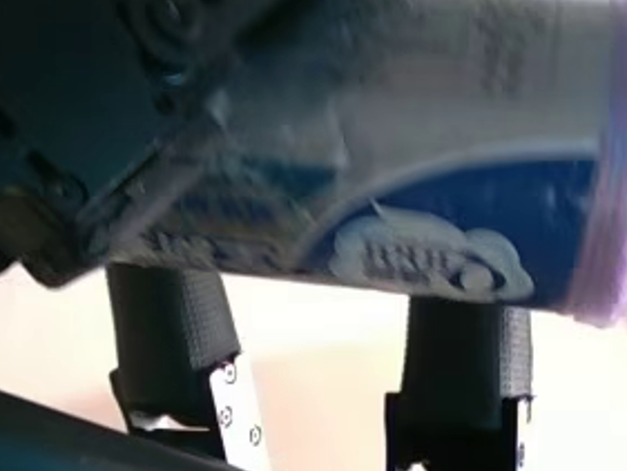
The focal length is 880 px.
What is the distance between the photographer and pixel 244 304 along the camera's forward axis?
0.668 m

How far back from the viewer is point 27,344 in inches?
22.03

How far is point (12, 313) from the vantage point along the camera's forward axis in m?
0.530

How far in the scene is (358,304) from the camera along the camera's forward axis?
767 mm

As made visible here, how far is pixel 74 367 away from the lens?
606 millimetres

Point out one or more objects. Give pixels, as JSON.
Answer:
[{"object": "container", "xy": [413, 148]}]
